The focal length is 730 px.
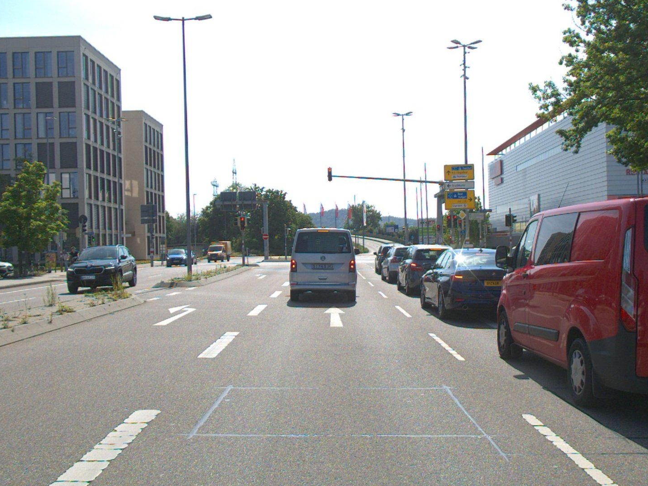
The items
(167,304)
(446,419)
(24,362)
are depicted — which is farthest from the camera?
(167,304)

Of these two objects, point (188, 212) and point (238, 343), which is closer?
point (238, 343)

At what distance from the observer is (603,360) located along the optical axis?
264 inches

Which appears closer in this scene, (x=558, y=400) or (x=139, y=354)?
(x=558, y=400)

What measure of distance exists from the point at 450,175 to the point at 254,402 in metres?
42.5

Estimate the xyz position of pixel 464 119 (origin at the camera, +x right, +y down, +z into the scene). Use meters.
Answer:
(9.59, -8.05, 49.62)

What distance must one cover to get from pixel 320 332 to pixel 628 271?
695 cm

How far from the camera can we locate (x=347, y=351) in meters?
10.5

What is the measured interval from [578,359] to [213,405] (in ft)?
11.9

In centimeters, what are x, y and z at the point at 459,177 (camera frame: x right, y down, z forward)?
(898, -415, 4804)

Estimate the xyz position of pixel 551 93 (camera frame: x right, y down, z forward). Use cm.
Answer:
(866, -543, 2757)

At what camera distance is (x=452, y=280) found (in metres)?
14.9

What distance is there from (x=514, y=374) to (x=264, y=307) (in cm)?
1014

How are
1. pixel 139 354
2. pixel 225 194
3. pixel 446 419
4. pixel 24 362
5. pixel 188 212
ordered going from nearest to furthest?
pixel 446 419, pixel 24 362, pixel 139 354, pixel 188 212, pixel 225 194

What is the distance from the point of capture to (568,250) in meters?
7.67

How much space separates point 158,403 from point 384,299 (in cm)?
1428

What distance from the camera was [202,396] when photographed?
734cm

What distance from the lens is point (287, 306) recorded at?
721 inches

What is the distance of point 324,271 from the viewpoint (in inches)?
768

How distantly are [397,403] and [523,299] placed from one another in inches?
111

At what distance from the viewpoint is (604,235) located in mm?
6850

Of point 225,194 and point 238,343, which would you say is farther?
point 225,194

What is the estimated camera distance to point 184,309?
17.2 metres
